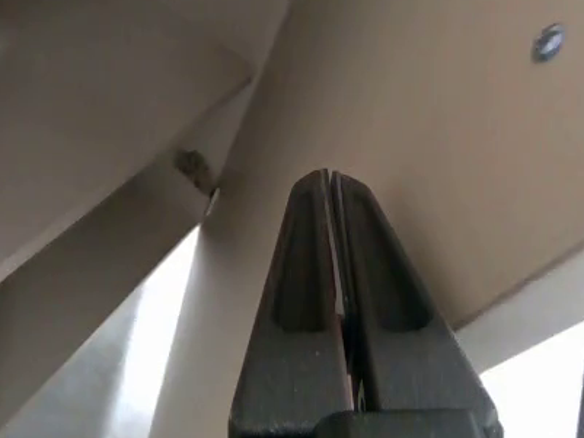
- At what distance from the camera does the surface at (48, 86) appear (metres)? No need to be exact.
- 0.37m
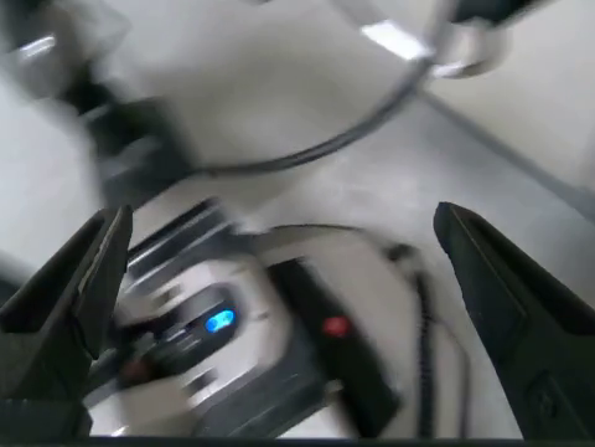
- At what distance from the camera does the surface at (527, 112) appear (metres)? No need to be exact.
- 0.72m
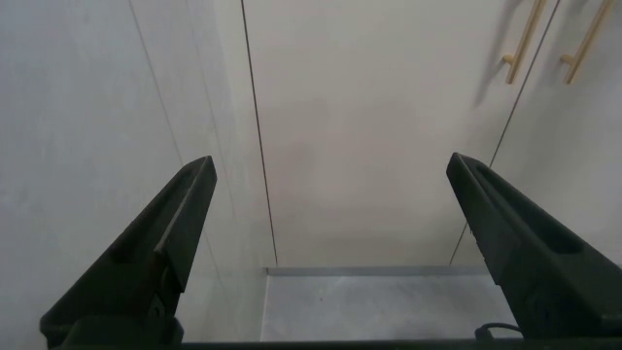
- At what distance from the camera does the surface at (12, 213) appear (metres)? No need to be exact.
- 0.12m
